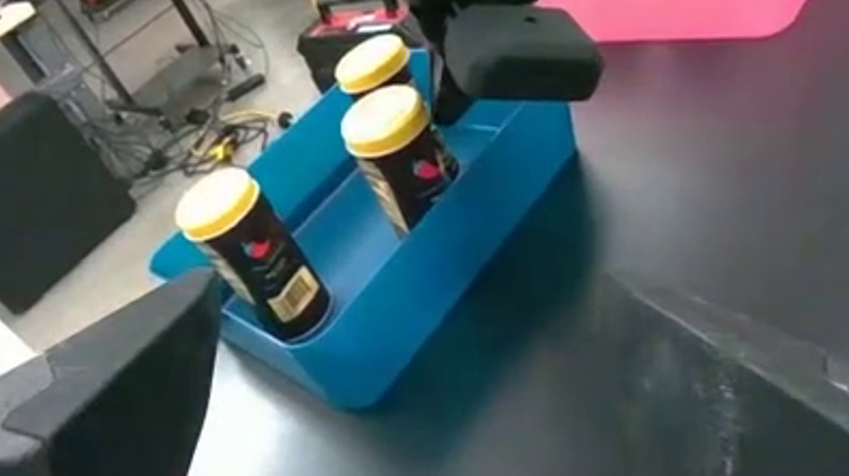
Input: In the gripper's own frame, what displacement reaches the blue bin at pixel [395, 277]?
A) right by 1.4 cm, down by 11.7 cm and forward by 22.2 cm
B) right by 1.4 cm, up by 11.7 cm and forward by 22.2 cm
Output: A
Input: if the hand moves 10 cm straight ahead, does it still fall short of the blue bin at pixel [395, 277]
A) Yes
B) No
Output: A
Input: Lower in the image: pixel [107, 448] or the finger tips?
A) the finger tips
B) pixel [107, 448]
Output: B
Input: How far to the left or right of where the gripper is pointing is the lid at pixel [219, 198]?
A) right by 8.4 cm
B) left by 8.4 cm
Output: B
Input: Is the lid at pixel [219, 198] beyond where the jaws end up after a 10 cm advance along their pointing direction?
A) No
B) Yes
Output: B
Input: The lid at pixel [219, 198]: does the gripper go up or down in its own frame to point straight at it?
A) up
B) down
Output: B
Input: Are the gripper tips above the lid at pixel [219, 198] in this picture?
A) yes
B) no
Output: B
